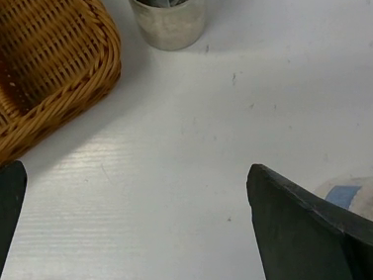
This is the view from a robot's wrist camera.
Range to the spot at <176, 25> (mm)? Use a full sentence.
The scene depth at the spot at <176, 25> is 303 millimeters.
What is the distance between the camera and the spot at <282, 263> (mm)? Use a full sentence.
The distance between the camera and the spot at <282, 263> comes out to 114 millimeters.
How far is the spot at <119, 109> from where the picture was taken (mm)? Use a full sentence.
In camera coordinates, the spot at <119, 109> has a depth of 350 millimeters.
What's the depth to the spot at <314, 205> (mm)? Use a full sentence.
The camera sees the spot at <314, 205> at a depth of 103 millimeters.
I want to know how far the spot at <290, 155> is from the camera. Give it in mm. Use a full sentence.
The distance between the lens and the spot at <290, 155> is 340 millimeters.
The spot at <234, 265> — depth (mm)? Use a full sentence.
The z-distance from the camera to the spot at <234, 265> is 331 millimeters.
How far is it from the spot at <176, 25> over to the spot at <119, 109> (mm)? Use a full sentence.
Going straight from the spot at <176, 25> to the spot at <119, 109> covers 95 millimeters.
